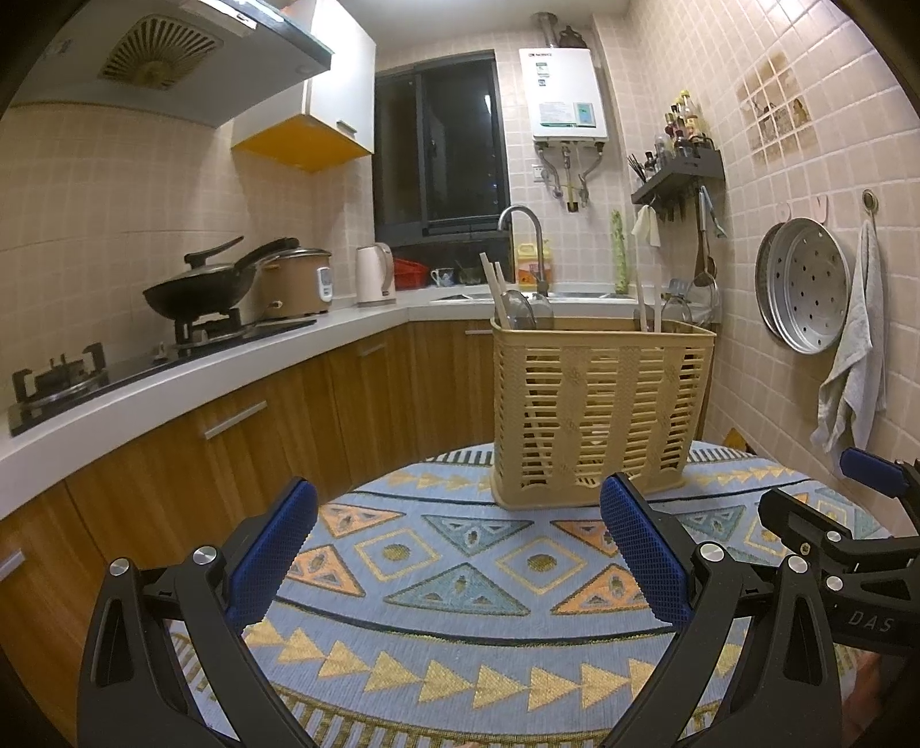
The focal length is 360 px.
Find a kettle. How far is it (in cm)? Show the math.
Pixel: (374, 274)
Opposite edges: (355, 275), (394, 273)
Size in pixels = sqrt((394 - 355)^2 + (275 - 273)^2) = 39 px
Actual size: about 15.2 cm
Depth = focal length * actual size / size in pixels = 360 * 15.2 / 39 = 140.3 cm
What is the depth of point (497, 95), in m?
1.346
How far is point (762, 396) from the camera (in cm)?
66.9
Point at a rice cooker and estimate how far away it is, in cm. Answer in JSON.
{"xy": [296, 282], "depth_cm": 108.8}
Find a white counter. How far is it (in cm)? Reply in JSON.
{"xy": [190, 369], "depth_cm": 38.5}
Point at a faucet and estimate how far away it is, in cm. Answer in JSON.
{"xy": [540, 244], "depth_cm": 137.7}
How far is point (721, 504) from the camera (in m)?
0.244
